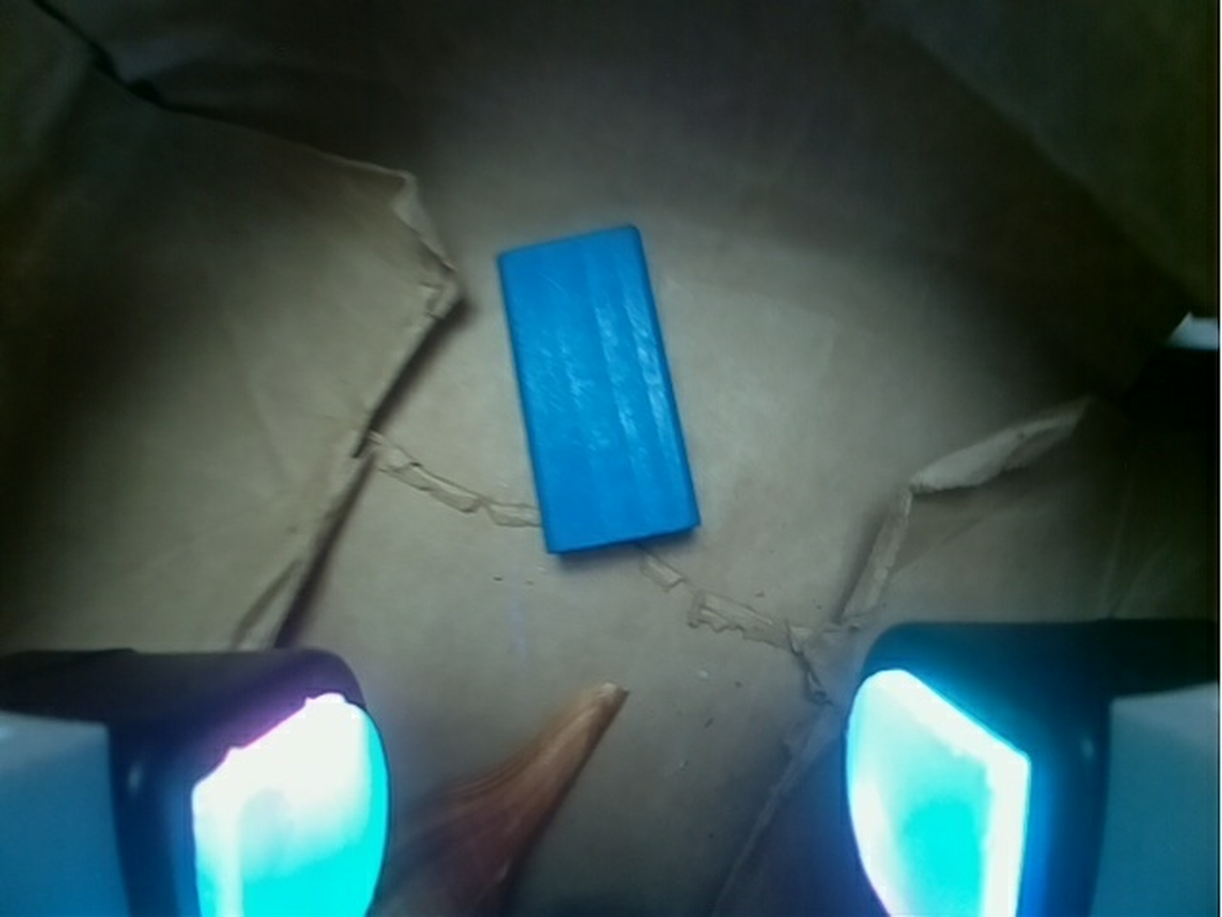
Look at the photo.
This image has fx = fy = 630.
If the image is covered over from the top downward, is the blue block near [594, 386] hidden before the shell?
yes
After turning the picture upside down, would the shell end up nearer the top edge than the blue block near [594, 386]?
yes
